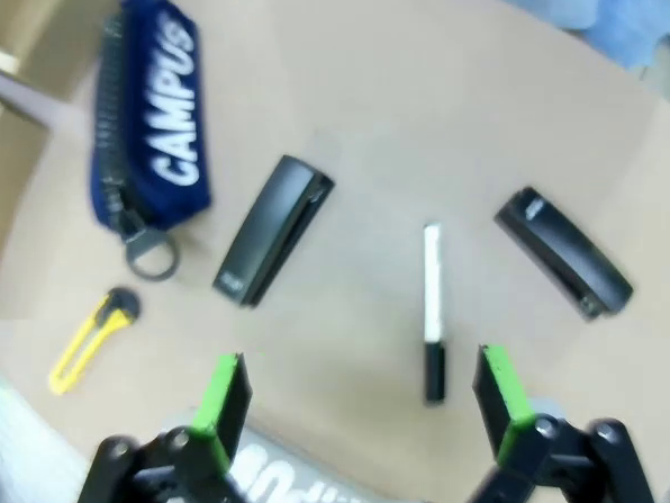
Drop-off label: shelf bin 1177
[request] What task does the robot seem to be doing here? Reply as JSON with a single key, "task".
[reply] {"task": "picking up or sorting stationery items"}
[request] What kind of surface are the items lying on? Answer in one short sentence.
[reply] They are lying on a plain tan surface.
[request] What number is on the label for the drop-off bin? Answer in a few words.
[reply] 1177
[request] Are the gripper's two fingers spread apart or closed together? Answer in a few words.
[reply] Spread apart
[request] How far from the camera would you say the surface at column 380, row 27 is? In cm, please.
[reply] approx. 32.3 centimetres
